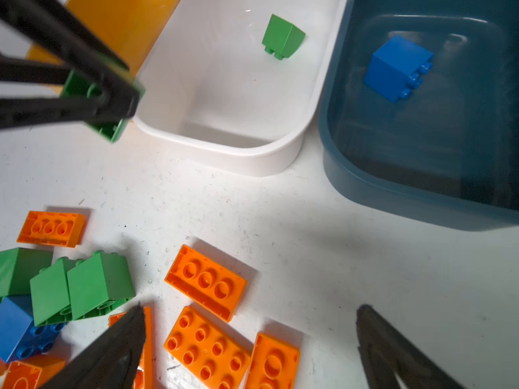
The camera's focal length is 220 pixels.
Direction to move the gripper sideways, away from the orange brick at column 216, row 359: right.
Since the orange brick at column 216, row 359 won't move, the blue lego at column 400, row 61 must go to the left in the image to meet it.
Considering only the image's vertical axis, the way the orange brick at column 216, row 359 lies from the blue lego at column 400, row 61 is down.
